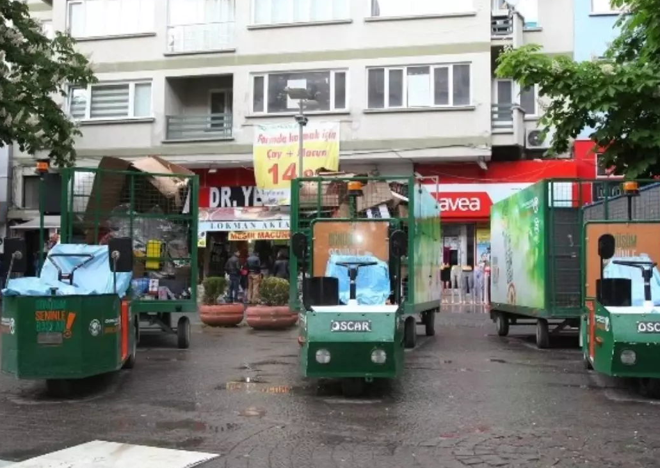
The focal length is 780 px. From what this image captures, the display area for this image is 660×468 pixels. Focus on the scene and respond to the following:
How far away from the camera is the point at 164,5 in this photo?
1046 inches

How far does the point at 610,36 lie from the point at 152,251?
17.4 meters

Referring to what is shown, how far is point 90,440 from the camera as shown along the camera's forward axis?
22.2 feet

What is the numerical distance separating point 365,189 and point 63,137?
13.5 m

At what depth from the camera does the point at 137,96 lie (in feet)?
87.8

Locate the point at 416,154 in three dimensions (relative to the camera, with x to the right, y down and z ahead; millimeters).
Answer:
(2700, -2488, 24168)

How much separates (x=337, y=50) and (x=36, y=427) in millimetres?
19613

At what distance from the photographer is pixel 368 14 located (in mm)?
25012

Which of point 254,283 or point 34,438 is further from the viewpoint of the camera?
point 254,283

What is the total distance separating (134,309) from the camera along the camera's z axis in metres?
12.0

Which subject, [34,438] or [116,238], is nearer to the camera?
[34,438]

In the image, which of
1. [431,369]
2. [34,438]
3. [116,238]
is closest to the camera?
[34,438]

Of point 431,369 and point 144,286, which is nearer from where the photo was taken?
point 431,369

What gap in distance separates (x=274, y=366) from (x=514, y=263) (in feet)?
19.2

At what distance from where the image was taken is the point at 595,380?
9950 mm

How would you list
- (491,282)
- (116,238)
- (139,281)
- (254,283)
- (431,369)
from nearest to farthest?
1. (116,238)
2. (431,369)
3. (139,281)
4. (491,282)
5. (254,283)

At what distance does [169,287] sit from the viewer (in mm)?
13109

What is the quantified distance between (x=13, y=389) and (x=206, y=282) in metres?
8.45

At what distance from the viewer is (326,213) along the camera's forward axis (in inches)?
485

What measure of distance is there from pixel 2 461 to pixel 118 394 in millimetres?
2875

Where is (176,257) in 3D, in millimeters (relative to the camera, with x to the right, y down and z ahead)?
(-2627, 412, 13340)

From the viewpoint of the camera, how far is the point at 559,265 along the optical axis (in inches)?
506

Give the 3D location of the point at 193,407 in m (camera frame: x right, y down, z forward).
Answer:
(-1.44, 1.84, 8.24)
